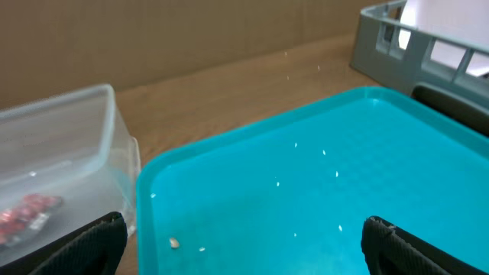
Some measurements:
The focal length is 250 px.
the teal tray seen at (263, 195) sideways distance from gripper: Right 22 millimeters
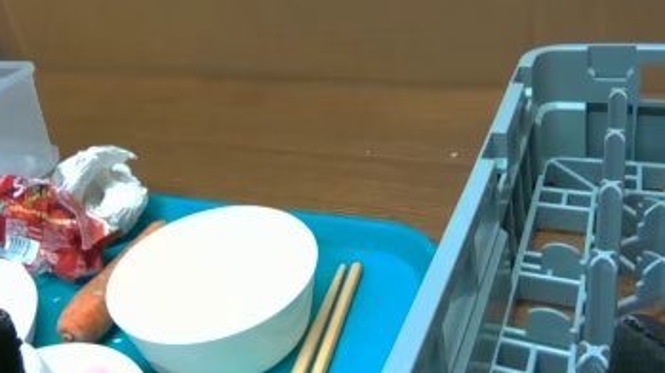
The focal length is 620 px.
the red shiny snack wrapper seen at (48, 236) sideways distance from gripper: Left 198 millimeters
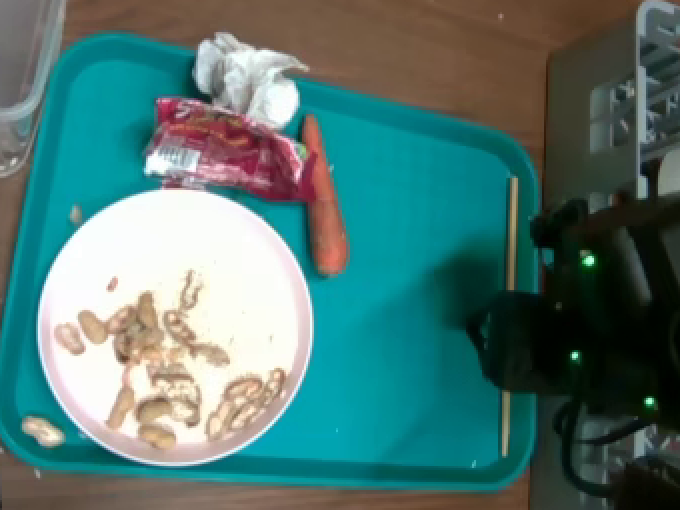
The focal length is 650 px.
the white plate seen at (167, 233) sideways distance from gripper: Left 100 millimeters
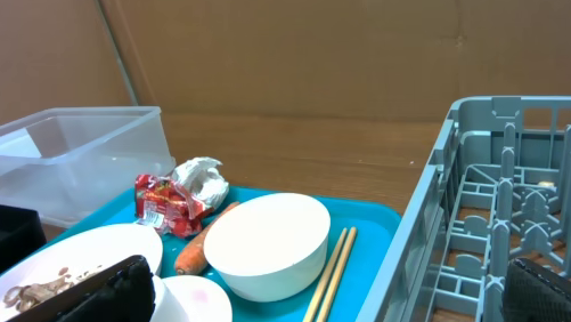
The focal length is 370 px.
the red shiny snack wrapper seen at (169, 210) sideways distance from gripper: Left 197 millimeters
